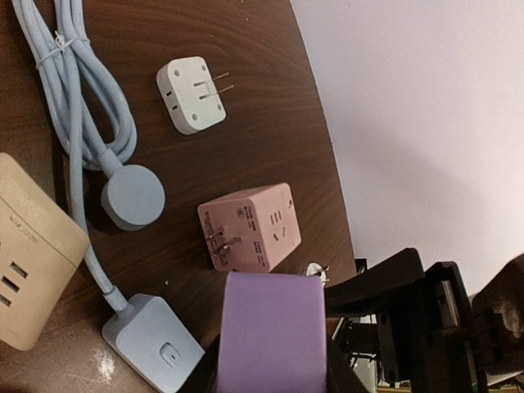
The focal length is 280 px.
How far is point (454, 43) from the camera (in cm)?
40.4
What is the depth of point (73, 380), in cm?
11.4
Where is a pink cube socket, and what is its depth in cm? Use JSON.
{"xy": [250, 225], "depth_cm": 20.2}
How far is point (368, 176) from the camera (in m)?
0.584
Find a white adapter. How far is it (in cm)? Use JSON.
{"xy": [190, 93], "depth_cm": 20.8}
